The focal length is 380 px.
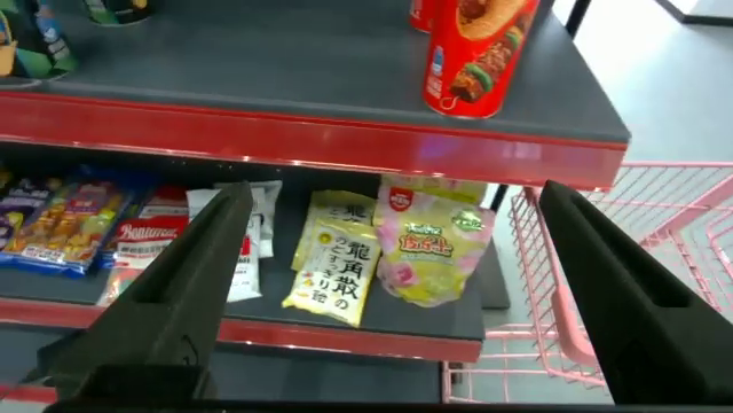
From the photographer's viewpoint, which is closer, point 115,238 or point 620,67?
point 115,238

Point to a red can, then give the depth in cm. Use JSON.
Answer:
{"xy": [475, 57], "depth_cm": 25.1}

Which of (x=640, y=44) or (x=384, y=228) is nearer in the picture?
(x=384, y=228)

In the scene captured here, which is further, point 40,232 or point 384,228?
point 40,232

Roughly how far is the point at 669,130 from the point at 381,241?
7.384ft

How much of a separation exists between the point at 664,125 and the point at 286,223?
7.551 feet

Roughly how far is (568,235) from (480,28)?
17.6 cm

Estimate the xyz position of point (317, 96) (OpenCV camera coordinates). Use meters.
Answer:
(-0.037, -0.088, 0.300)

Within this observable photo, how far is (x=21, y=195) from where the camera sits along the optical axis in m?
0.751

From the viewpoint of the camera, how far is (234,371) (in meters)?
0.942

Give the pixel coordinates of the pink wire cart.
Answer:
(569,328)

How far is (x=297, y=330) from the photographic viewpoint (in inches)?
24.27

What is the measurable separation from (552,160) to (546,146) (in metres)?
0.013

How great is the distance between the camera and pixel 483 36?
0.788 ft

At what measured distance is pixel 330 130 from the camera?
0.292 metres

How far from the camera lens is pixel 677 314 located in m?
0.077

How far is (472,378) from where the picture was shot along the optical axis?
1.014 m

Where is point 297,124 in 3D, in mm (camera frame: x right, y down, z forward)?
(-52, -64, 291)

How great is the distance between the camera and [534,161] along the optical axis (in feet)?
0.976
